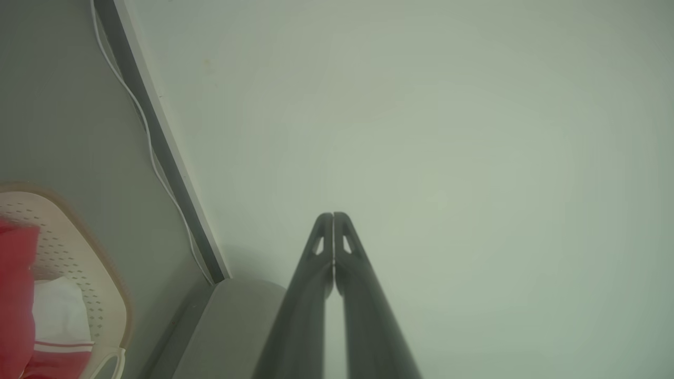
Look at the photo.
the point at x=118, y=187 depth value (millimeters) ... 557
the point at x=153, y=36 depth (from camera) (millimeters) ... 543
distance camera to the point at x=515, y=203 (millimeters) ... 714
further back: the point at x=426, y=267 or the point at x=613, y=352 ... point at x=613, y=352
distance the point at x=613, y=352 to the point at x=426, y=267 (millimeters) ... 989
lens-to-point at x=279, y=181 distance (millimeters) ... 715
the point at x=527, y=74 z-depth (millimeters) ... 553
